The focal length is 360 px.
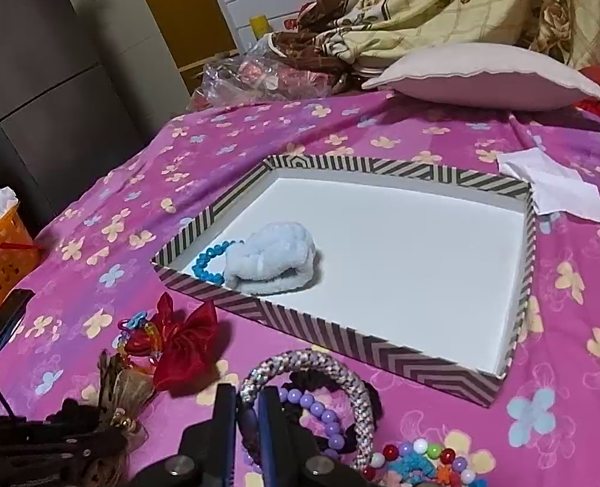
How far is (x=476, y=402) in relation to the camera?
0.617 ft

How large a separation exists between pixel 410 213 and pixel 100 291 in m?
0.372

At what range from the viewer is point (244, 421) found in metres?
0.110

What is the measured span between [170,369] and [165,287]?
0.134 m

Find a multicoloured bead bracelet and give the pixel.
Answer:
(425, 464)

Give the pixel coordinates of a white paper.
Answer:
[559, 185]

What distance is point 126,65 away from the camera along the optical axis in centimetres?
152.7

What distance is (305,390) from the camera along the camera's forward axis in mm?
224

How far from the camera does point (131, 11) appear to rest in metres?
1.332

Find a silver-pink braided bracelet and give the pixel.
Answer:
(315, 365)

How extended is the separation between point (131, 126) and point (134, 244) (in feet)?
4.071

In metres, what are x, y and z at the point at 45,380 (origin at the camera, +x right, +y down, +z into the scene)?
(-0.268, 0.138, 0.284)

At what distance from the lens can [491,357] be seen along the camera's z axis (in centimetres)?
21.1

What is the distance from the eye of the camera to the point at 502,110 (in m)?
0.528

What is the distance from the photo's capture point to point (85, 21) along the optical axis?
137.1 cm

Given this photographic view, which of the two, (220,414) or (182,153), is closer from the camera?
(220,414)

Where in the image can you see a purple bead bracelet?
(315,411)

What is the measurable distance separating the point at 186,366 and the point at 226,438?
0.174m

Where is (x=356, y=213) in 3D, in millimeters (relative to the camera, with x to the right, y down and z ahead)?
(60, -33, 377)

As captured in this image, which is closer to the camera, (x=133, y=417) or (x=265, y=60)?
(x=133, y=417)

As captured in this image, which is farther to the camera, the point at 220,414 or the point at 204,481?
the point at 220,414

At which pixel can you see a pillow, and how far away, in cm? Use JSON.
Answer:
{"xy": [489, 80], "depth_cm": 45.4}
